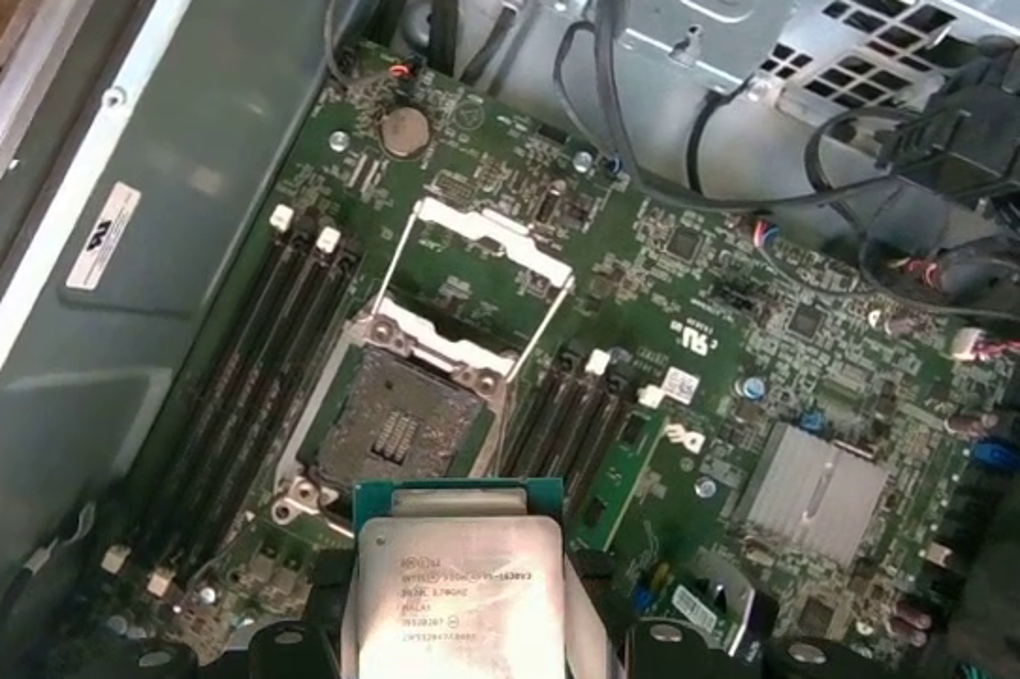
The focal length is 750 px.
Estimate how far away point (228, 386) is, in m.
0.301
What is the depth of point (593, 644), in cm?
12.6
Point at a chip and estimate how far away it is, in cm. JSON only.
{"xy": [808, 318], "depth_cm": 30.2}
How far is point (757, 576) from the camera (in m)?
0.296
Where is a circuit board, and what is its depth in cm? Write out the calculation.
Pixel: (685, 356)
Endpoints: (212, 316), (887, 621)
Apparent size = sqrt((887 - 212)^2 + (621 - 316)^2) = 741 px
Real size: about 29.7 cm
Distance from the camera = focal length * real size / apparent size = 750 * 29.7 / 741 = 30.1 cm
